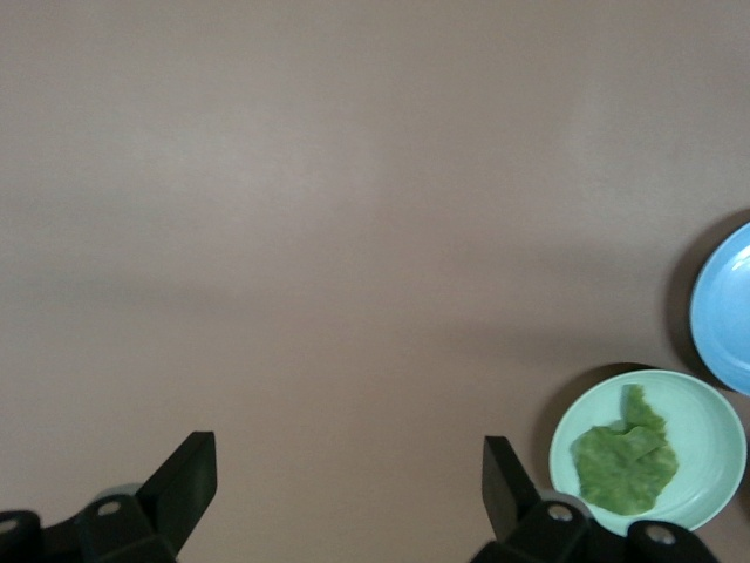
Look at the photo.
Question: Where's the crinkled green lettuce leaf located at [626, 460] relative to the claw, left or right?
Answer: Right, no doubt.

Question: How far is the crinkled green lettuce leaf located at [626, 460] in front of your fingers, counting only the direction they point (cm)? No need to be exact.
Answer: 32cm in the pointing direction.

